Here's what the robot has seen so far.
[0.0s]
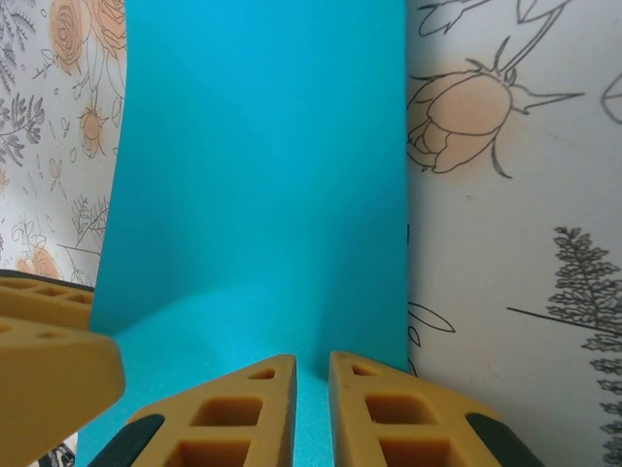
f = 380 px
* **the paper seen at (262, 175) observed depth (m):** 0.095
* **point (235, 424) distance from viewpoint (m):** 0.074
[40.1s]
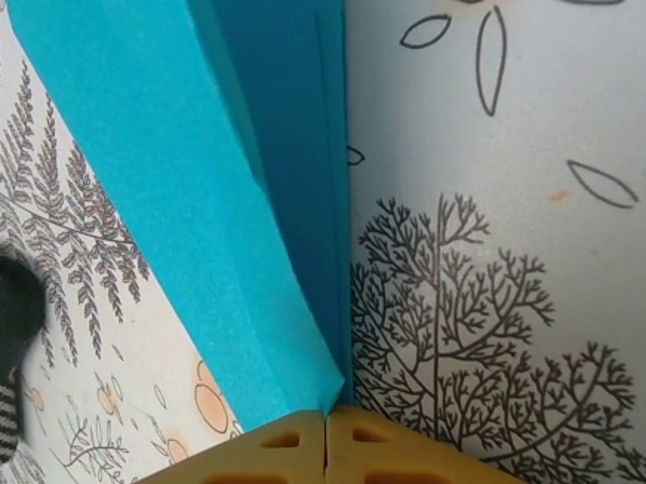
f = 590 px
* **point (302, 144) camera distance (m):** 0.078
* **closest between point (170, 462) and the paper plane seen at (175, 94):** paper plane seen at (175, 94)
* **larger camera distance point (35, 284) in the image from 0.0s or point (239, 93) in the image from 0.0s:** point (35, 284) in the image from 0.0s
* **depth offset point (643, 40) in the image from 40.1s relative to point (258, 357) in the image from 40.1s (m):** -0.047
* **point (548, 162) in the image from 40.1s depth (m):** 0.061
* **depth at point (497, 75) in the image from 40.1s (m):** 0.063
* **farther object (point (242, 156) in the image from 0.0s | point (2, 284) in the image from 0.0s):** point (2, 284) in the image from 0.0s
